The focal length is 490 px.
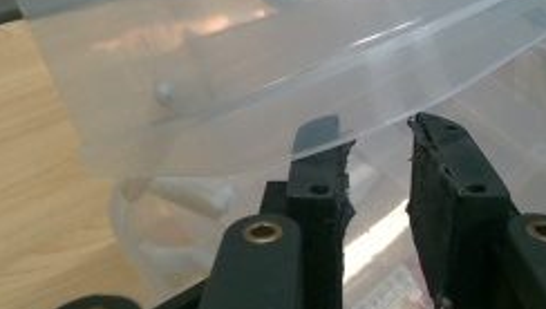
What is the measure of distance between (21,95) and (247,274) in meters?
0.391

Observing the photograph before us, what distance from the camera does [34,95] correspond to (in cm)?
40.0

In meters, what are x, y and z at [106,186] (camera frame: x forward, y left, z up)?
(0.349, 0.113, -0.022)

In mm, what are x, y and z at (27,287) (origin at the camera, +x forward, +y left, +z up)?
(299, 139, -76)

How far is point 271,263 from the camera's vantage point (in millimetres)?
65

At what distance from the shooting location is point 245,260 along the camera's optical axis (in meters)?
0.066

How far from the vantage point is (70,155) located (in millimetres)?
363

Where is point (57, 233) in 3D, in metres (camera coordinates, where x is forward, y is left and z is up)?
(0.323, 0.134, -0.049)

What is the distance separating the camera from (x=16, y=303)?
293mm

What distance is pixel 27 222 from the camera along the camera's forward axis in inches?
12.86

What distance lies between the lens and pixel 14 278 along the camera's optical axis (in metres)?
0.301

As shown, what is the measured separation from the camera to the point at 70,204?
33.7 cm

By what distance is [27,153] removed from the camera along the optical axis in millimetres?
363
